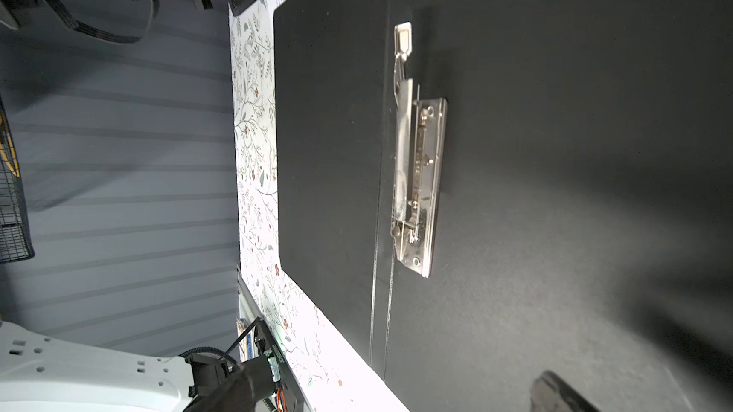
Does reaching the metal clip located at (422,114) mean moving the hand left or right?
Going by the photo, right.

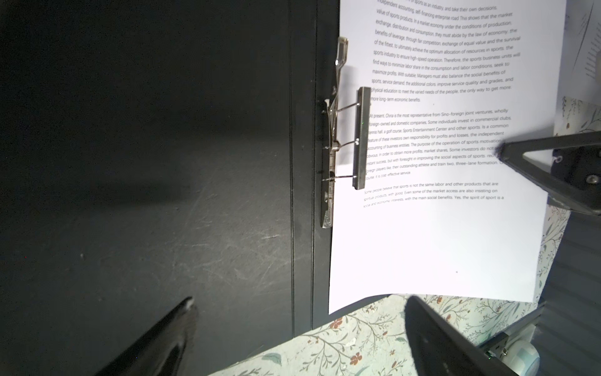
Does reaching the metal spine clip located at (364,93) mean moving the hand left or right?
Going by the photo, right.

